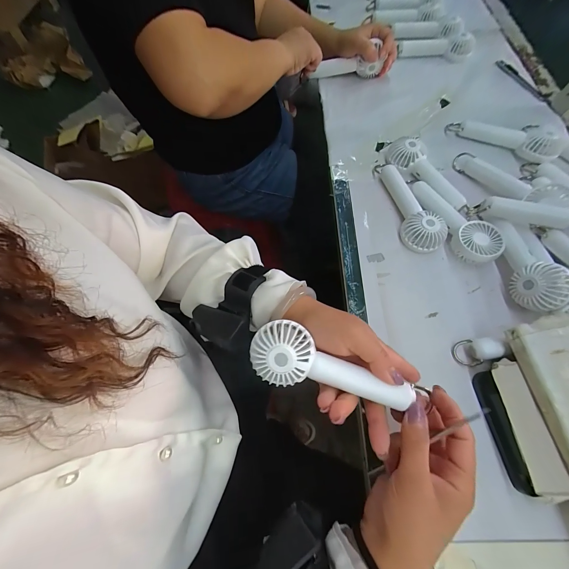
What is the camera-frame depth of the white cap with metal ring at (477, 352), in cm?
31.9
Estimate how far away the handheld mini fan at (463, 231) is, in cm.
38.7
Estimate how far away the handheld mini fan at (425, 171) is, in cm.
41.7
